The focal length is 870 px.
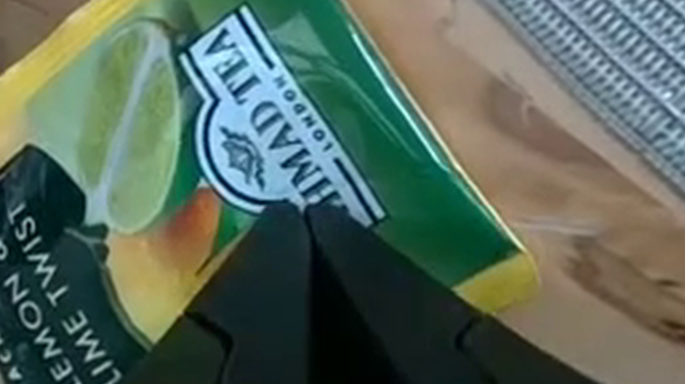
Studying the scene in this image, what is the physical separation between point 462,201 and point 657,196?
1.8cm

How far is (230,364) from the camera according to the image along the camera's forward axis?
0.066 m

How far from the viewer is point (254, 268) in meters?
0.085

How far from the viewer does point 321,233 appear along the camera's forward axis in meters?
0.094

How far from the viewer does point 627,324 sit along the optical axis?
0.291 feet

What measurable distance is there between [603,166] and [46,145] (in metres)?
0.066

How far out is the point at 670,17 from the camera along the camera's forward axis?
8.6cm

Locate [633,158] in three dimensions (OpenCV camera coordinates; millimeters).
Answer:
(28, -4, 88)

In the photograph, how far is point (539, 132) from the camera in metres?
0.090

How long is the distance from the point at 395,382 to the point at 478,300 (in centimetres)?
2.5

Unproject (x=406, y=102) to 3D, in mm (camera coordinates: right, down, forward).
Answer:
(7, -10, 93)

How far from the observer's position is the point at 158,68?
103mm

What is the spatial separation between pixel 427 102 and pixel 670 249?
0.027m

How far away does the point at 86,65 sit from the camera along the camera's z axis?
0.105 metres

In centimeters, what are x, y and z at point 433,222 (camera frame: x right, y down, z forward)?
(0.9, 0.3, 9.2)

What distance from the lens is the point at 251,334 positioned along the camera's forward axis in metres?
0.071
